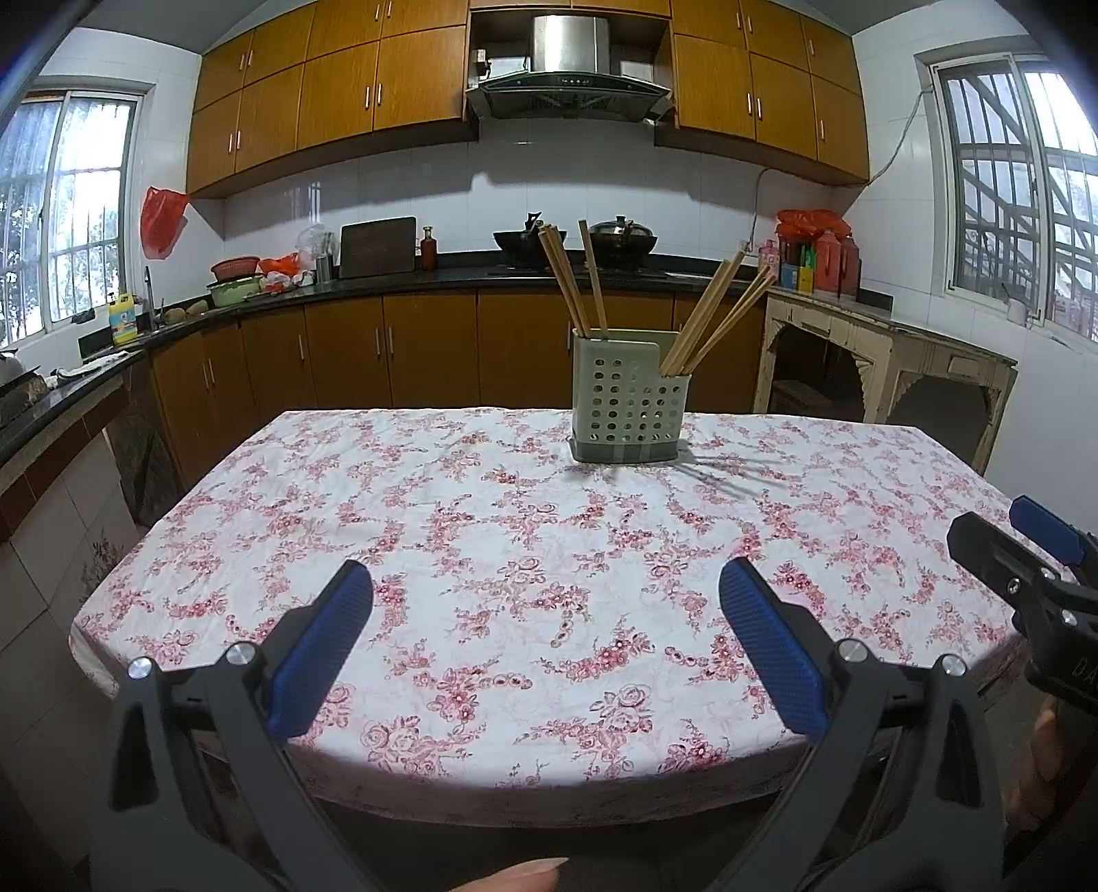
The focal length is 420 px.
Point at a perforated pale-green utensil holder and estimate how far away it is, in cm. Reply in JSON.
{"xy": [626, 413], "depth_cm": 46.5}
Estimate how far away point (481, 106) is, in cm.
143.8
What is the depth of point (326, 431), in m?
0.553
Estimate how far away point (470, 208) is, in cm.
183.5
